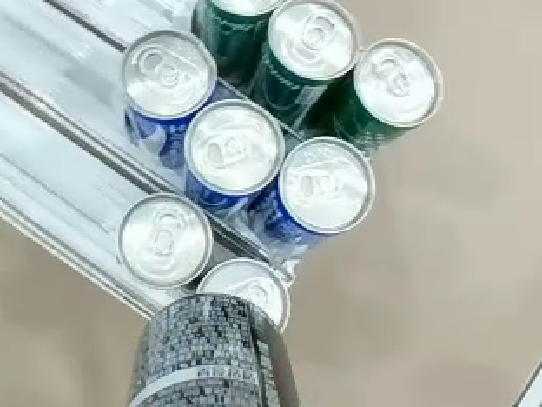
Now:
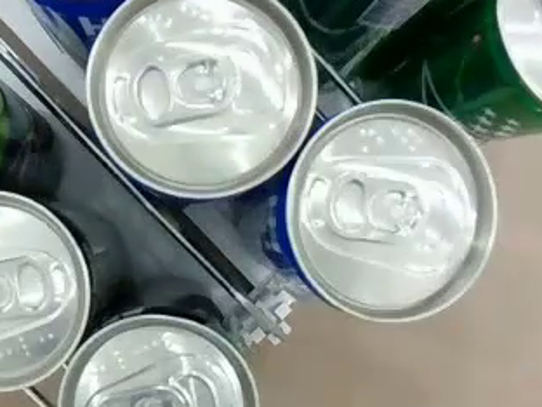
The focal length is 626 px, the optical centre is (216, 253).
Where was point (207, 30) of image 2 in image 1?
[232, 123]
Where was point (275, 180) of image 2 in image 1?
[273, 182]
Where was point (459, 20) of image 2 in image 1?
[344, 92]
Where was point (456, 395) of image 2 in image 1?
[409, 310]
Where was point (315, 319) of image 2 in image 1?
[309, 277]
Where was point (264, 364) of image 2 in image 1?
hidden
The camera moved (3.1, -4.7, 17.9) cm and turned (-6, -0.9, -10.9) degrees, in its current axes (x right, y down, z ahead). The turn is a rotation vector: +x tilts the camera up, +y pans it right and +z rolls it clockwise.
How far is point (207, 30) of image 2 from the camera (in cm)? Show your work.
In image 1: (232, 123)
Lens distortion: too large to triangulate
Estimated depth ≈ 13.6 cm
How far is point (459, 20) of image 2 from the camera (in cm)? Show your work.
In image 1: (344, 92)
Lens distortion: too large to triangulate
Estimated depth ≈ 15.7 cm
